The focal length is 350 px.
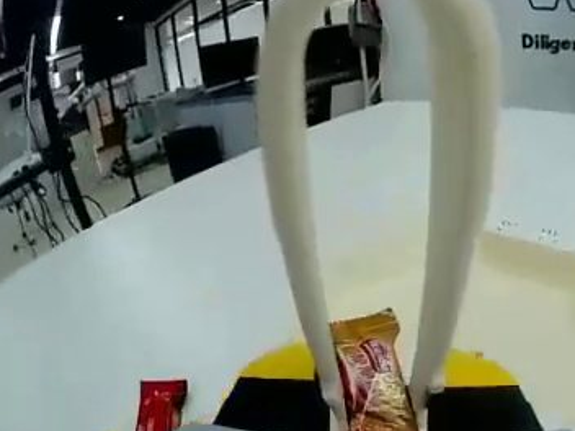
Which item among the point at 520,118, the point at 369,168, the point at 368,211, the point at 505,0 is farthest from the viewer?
the point at 505,0

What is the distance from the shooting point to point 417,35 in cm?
199.8

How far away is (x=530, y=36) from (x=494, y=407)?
99.45 inches

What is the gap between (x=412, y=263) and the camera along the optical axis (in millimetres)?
257

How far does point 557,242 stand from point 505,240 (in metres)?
0.079

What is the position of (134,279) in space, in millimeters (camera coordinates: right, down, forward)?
(-174, 72, 355)

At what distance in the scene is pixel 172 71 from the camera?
5.311 meters

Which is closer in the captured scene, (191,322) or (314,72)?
(191,322)

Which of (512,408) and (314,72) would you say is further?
(314,72)

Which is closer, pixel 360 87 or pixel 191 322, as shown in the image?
pixel 191 322

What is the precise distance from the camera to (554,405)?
118 millimetres

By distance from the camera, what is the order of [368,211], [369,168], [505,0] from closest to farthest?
1. [368,211]
2. [369,168]
3. [505,0]

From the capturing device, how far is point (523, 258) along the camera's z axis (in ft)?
0.692

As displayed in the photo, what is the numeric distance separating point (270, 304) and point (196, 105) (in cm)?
255.8

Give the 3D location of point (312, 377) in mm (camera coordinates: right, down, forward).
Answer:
(5, 43, 84)

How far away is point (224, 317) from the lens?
0.274 metres

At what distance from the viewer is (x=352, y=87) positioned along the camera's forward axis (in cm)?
232.2

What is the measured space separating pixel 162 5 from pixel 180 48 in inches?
33.38

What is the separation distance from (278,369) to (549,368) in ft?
0.538

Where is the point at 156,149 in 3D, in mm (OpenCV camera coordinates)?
(-1746, -810, 4207)

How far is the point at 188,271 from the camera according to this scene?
350mm

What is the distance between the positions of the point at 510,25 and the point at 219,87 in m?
2.250

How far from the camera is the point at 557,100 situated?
5.546 feet
